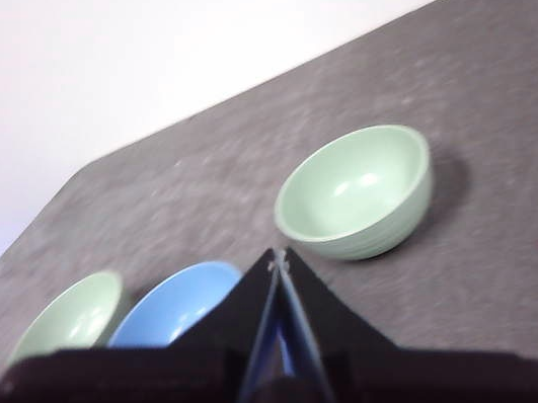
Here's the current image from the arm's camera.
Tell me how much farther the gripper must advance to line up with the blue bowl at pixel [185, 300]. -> 222 millimeters
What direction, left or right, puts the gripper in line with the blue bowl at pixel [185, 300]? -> left
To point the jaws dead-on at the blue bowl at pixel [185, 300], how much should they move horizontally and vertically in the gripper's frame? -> left: 83 millimeters, then down: 181 millimeters
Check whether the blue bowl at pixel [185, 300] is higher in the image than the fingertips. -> no
